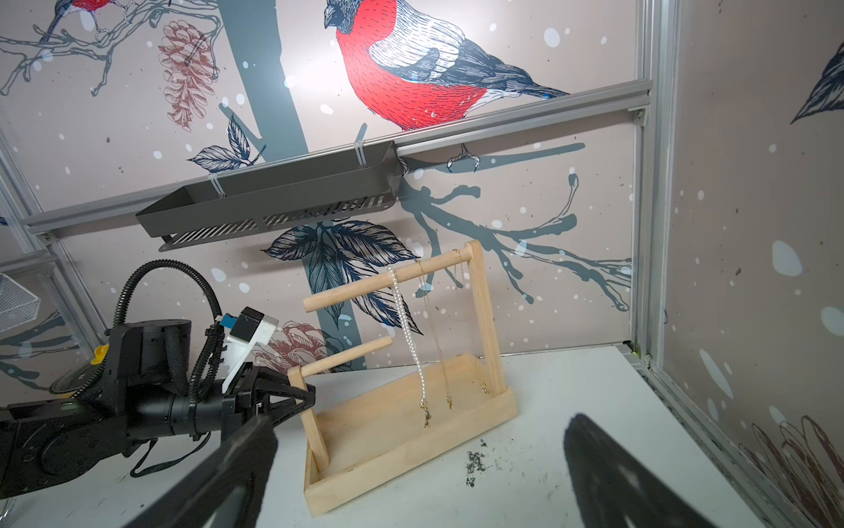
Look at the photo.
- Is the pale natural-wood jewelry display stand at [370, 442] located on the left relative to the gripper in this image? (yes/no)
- Yes
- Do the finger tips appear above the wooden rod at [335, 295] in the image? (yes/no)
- No
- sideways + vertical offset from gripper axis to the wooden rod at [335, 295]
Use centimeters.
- Left 11 cm / down 11 cm
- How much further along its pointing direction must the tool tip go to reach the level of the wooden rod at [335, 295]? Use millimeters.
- 249 mm
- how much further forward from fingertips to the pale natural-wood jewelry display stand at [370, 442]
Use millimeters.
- 236 mm
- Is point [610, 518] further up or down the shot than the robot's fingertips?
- Down
